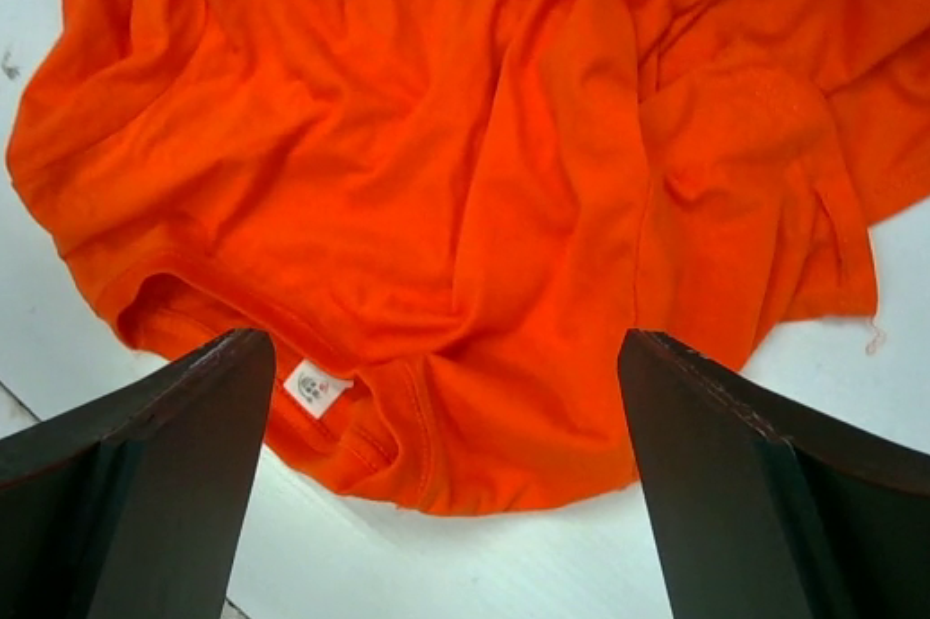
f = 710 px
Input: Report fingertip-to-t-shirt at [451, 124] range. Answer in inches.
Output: Approximately 8 inches.
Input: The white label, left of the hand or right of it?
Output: Left.
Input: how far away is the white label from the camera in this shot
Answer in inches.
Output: Approximately 14 inches.
